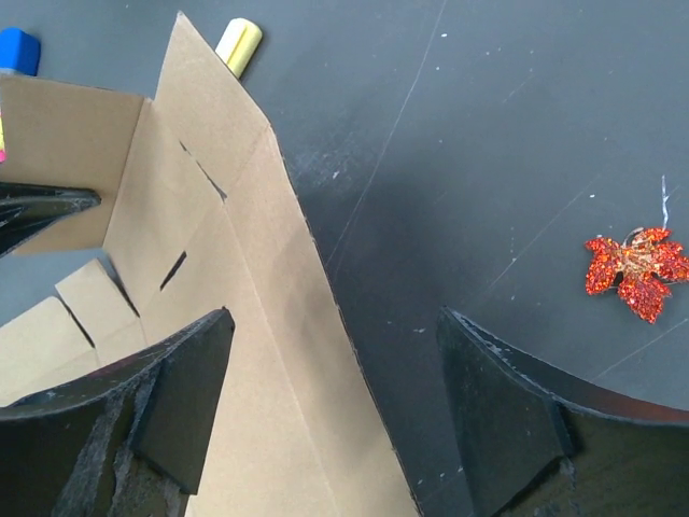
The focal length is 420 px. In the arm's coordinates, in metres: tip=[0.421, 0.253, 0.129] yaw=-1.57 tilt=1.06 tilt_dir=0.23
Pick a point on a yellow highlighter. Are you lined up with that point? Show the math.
Yellow highlighter: at (240, 40)
Where the gripper would land if lowered vertically: (406, 320)
Gap right in the image ≈ -0.111 m
Gap up in the image ≈ 0.197 m
Image right, in the arm's axes = (cos(yaw), sin(yaw)) = (cos(-1.57), sin(-1.57)) = (0.001, -1.000)
Image up, in the arm's axes = (-sin(yaw), cos(yaw)) = (1.000, 0.001)
Move = gap right · image right + gap up · image up = -0.111 · (0.001, -1.000) + 0.197 · (1.000, 0.001) = (0.197, 0.111) m
Goal = tip + move = (0.421, 0.253) + (0.197, 0.111) = (0.618, 0.364) m
Distance to move = √(0.197² + 0.111²) = 0.226 m
Lined up (within 0.02 m)? 0.226 ≥ 0.02, so no
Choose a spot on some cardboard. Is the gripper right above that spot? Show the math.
Cardboard: at (199, 225)
Where the gripper would land if lowered vertically: (406, 320)
Gap right in the image ≈ -0.092 m
Gap up in the image ≈ 0.049 m
Image right, in the arm's axes = (cos(yaw), sin(yaw)) = (cos(-1.57), sin(-1.57)) = (0.001, -1.000)
Image up, in the arm's axes = (-sin(yaw), cos(yaw)) = (1.000, 0.001)
Move = gap right · image right + gap up · image up = -0.092 · (0.001, -1.000) + 0.049 · (1.000, 0.001) = (0.049, 0.092) m
Goal = tip + move = (0.421, 0.253) + (0.049, 0.092) = (0.470, 0.345) m
Distance to move = √(0.049² + 0.092²) = 0.104 m
Lined up (within 0.02 m)? 0.104 ≥ 0.02, so no
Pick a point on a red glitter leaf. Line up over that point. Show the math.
Red glitter leaf: at (647, 261)
Where the gripper would land if lowered vertically: (406, 320)
Gap right in the image ≈ 0.121 m
Gap up in the image ≈ 0.028 m
Image right, in the arm's axes = (cos(yaw), sin(yaw)) = (cos(-1.57), sin(-1.57)) = (0.001, -1.000)
Image up, in the arm's axes = (-sin(yaw), cos(yaw)) = (1.000, 0.001)
Move = gap right · image right + gap up · image up = 0.121 · (0.001, -1.000) + 0.028 · (1.000, 0.001) = (0.028, -0.121) m
Goal = tip + move = (0.421, 0.253) + (0.028, -0.121) = (0.449, 0.132) m
Distance to move = √(0.028² + (-0.121)²) = 0.124 m
Lined up before moving (within 0.02 m)? 0.124 ≥ 0.02, so no
